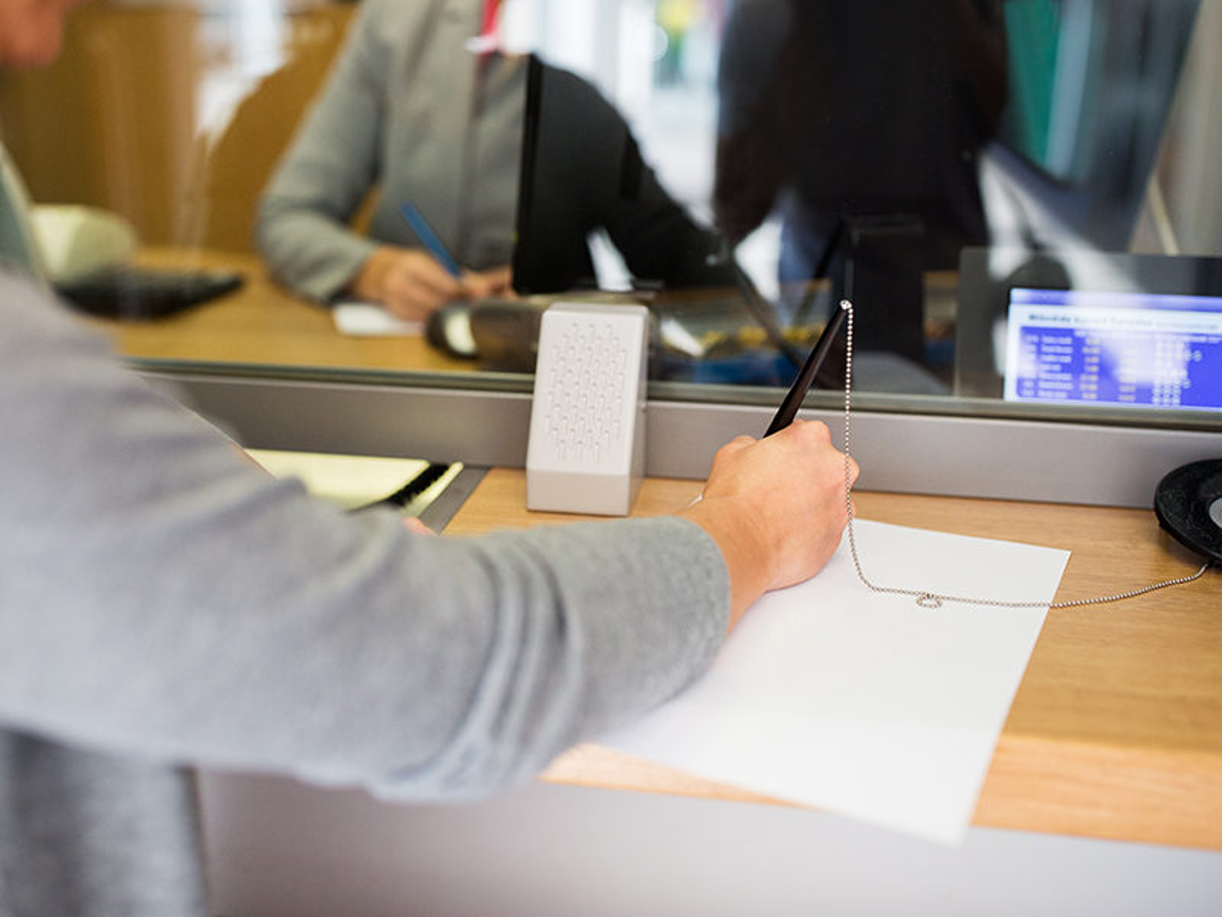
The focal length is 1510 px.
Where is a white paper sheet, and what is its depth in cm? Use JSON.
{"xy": [865, 685], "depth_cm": 80.4}
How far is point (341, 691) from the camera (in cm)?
65.2
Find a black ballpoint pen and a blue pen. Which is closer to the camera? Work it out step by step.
Black ballpoint pen: at (808, 372), depth ≈ 91.9 cm
Blue pen: at (429, 239), depth ≈ 171.5 cm
Compare the depths: 91.9 < 171.5
Closer to the camera: black ballpoint pen
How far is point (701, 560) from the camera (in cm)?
78.0
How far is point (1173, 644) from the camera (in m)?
0.856
